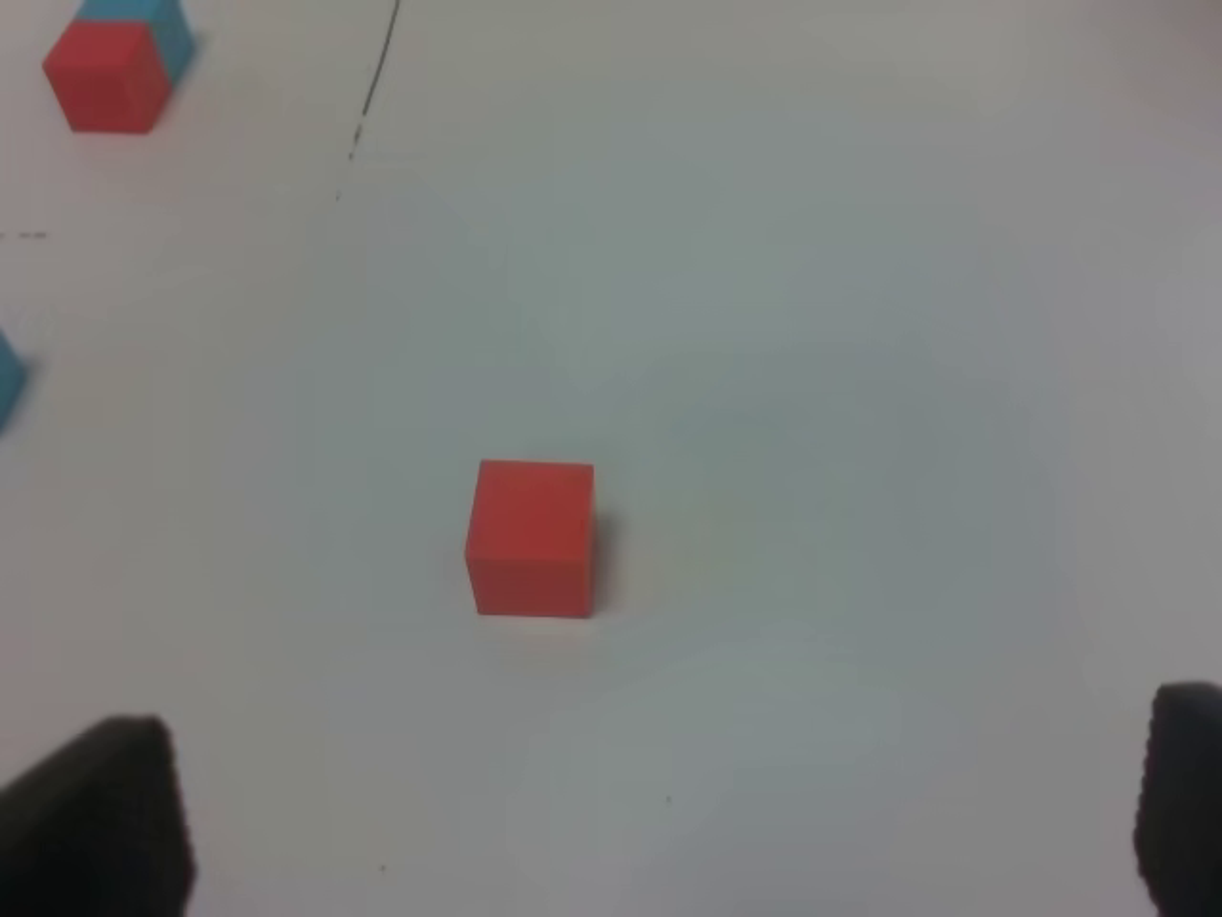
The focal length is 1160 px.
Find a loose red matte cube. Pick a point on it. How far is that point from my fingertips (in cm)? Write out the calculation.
Where the fingertips would meet: at (639, 749), depth ~ 12.0 cm
Loose red matte cube: at (529, 535), depth ~ 38.5 cm
Forward = object depth - fingertip depth = 38.5 - 12.0 = 26.5 cm
Right of the fingertips ~ -3.1 cm
Down from the fingertips ~ -0.5 cm
Distance = sqrt(forward**2 + right**2 + down**2) = sqrt(26.5**2 + (-3.1)**2 + (-0.5)**2) = 26.7 cm
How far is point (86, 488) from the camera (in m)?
0.445
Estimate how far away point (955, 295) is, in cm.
51.5
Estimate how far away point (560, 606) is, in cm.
40.3
